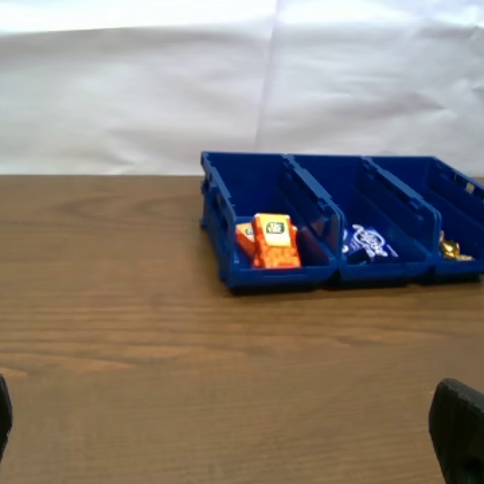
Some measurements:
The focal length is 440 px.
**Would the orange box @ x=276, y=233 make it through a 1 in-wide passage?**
No.

